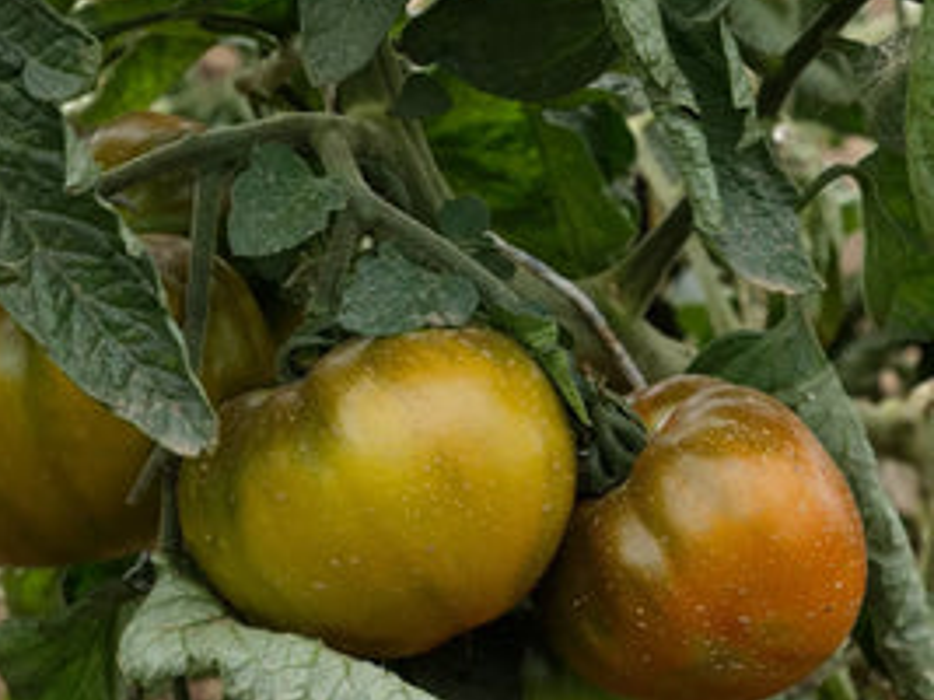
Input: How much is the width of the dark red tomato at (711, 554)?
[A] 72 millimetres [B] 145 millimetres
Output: A
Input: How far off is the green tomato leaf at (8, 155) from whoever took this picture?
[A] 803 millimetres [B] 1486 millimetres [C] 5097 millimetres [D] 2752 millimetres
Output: A
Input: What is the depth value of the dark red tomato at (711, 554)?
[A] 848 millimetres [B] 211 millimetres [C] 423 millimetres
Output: A
